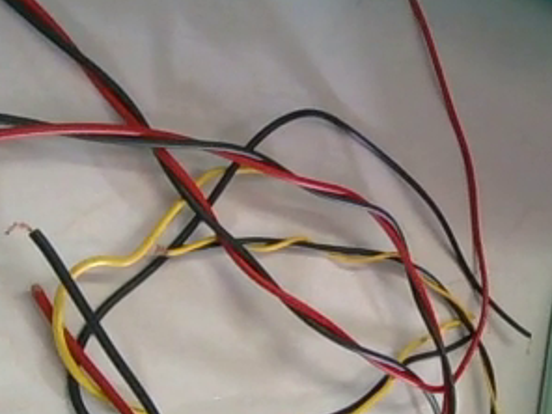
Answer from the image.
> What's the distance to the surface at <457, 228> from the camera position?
14.5 inches from the camera.
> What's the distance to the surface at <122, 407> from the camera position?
9.9 inches from the camera.
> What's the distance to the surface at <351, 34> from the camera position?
12.8 inches from the camera.
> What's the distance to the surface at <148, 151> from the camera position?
10.4 inches from the camera.
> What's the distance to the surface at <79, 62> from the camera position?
9.7 inches from the camera.
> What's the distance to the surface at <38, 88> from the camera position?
9.5 inches from the camera.
